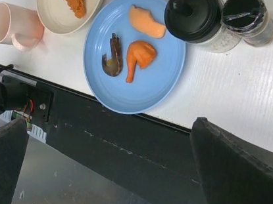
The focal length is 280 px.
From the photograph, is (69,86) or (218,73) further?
(69,86)

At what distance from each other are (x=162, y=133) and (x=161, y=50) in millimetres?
132

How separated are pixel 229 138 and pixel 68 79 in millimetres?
506

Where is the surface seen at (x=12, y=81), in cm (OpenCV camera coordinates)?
(-31.3, -5.1, 68.6)

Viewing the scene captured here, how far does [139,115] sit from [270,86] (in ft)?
0.671

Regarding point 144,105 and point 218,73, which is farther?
point 144,105

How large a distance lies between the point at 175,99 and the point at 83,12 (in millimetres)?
251

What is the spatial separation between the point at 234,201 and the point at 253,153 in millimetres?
19

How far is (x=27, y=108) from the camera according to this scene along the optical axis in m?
0.645

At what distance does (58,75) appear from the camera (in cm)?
59.9

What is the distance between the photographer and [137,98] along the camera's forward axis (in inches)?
18.75

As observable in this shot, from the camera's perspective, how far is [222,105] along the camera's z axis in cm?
40.8

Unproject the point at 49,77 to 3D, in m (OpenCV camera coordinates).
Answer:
(-0.193, -0.054, 0.614)

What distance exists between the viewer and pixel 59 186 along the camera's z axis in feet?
1.986

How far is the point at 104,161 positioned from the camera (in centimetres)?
52.9

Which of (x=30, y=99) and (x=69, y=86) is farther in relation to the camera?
(x=30, y=99)

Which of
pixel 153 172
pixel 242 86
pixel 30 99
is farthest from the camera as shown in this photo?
pixel 30 99

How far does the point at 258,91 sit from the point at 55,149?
421 millimetres

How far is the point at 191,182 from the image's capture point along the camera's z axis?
437 millimetres

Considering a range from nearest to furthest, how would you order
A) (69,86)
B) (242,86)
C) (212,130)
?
1. (212,130)
2. (242,86)
3. (69,86)

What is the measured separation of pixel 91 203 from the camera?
0.554 m

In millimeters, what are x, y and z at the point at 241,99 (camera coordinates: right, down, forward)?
(140, -3, 394)

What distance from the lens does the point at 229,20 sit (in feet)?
0.963
